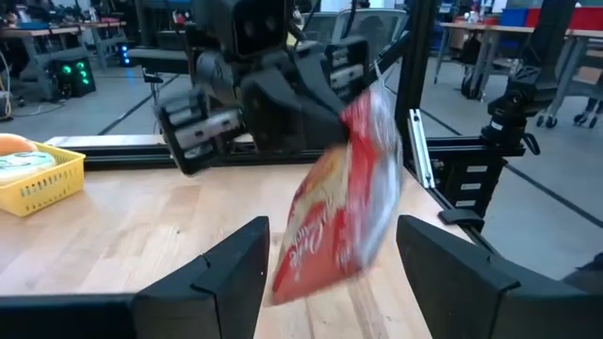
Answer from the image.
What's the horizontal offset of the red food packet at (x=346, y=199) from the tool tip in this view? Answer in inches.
Right: 0.4 in.

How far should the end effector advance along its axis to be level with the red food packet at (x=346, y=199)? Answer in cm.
3.8 cm.

